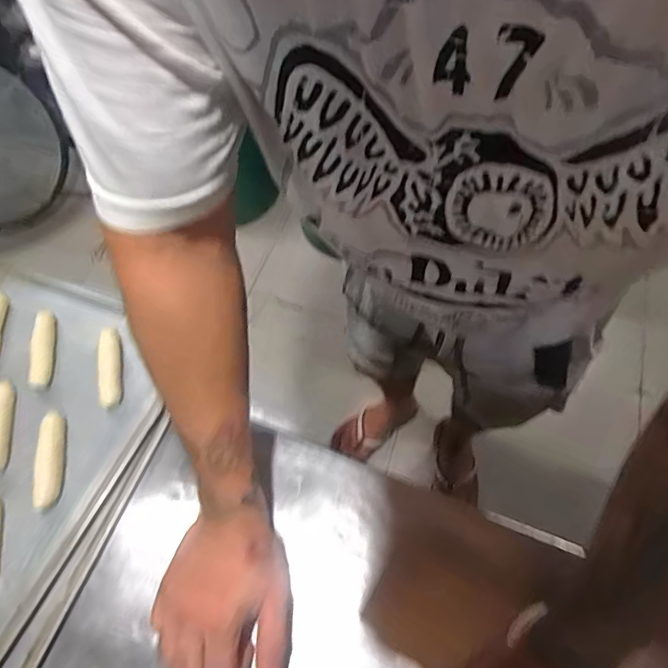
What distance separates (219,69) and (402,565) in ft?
1.34

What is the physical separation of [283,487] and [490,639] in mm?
216

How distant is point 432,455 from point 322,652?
0.92 metres

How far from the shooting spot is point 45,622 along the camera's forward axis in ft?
1.36

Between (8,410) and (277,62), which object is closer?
(277,62)

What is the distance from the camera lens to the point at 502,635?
387mm

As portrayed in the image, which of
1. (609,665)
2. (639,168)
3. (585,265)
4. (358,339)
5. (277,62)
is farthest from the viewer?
(358,339)

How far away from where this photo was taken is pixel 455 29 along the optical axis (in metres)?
0.19

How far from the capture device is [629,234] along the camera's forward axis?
244 millimetres

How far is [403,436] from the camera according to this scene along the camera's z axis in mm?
1300

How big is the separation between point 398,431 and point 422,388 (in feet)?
0.65

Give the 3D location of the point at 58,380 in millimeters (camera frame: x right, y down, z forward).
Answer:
(-307, 51, 536)

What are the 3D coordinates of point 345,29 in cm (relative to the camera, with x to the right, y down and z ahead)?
(0.5, -13.2, 20.8)

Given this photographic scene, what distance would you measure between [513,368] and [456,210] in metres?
0.39

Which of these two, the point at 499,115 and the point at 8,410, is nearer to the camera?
the point at 499,115

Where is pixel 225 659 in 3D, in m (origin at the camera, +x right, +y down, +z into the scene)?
(-0.082, 0.248, 0.366)

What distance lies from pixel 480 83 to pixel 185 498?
44.2 centimetres

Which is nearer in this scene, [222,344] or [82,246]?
[222,344]

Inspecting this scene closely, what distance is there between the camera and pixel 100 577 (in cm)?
43.8

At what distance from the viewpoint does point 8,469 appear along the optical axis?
0.49m

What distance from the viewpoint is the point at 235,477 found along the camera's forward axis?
0.39 metres

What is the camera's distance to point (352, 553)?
0.44 metres

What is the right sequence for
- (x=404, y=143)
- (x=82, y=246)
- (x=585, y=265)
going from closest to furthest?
(x=404, y=143)
(x=585, y=265)
(x=82, y=246)
